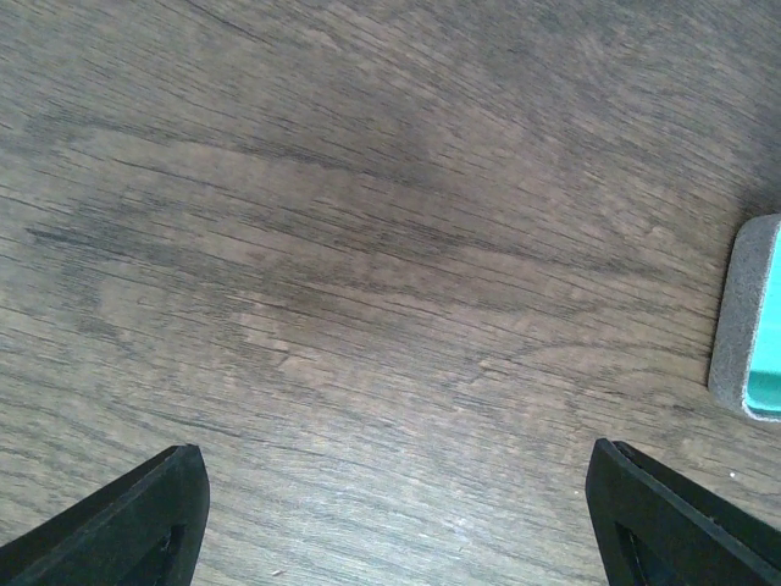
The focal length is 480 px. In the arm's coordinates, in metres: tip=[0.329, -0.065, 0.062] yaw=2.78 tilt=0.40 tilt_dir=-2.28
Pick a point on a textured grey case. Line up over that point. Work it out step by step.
Textured grey case: pixel (754, 243)
Going straight down, the gripper lands at: (373, 398)
Offset right in the image ≈ 0.122 m
Offset up in the image ≈ 0.047 m
Image right, in the arm's axes = (cos(yaw), sin(yaw)) = (cos(2.78), sin(2.78)) = (-0.935, 0.354)
Image up, in the arm's axes = (-sin(yaw), cos(yaw)) = (-0.354, -0.935)
Move = offset right · image right + offset up · image up = 0.122 · (-0.935, 0.354) + 0.047 · (-0.354, -0.935) = (-0.131, -0.001) m
Goal = tip + move = (0.329, -0.065) + (-0.131, -0.001) = (0.198, -0.066) m
Length of the move = √((-0.131)² + (-0.001)²) = 0.131 m
Lined up before moving (within 0.02 m)? 0.131 ≥ 0.02, so no
